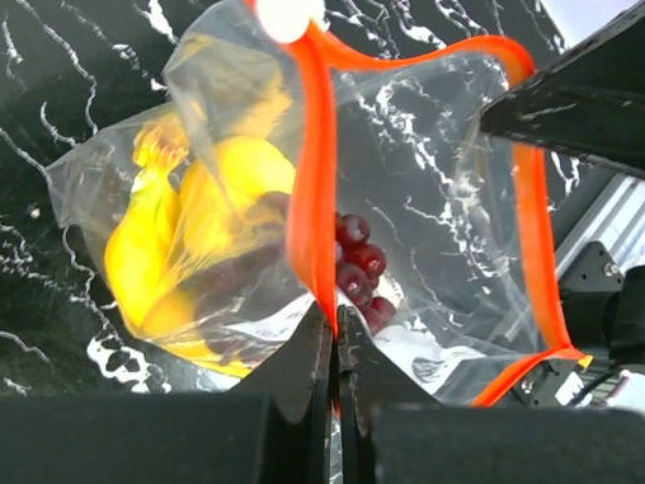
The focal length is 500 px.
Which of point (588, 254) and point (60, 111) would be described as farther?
point (588, 254)

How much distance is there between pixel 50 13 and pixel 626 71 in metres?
0.358

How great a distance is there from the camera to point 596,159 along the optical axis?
0.627ft

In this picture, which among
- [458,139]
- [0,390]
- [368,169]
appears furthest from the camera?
[458,139]

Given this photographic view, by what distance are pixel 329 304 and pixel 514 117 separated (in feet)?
0.416

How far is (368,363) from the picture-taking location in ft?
0.306

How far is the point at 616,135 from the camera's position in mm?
182

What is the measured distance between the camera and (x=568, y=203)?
532 mm

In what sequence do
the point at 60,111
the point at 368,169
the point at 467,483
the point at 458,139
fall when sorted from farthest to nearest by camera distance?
the point at 458,139 → the point at 368,169 → the point at 60,111 → the point at 467,483

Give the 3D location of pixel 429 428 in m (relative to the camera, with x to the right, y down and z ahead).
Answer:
(0.007, 0.013, 0.033)

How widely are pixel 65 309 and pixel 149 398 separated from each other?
0.333 m

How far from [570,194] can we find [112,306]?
470 millimetres

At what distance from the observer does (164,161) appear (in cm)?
29.4

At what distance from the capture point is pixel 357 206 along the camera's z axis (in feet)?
1.394

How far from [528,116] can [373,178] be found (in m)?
0.241

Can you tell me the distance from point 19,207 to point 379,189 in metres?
0.271

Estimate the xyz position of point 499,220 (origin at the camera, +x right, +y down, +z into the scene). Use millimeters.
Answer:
(176, -21, 484)

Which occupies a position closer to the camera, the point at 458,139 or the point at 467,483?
the point at 467,483

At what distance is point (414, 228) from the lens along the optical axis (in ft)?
1.458

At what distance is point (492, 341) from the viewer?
0.462 metres

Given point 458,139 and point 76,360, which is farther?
point 458,139

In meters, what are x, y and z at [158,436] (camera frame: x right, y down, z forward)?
(-0.011, 0.013, 0.033)

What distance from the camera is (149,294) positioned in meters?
0.280
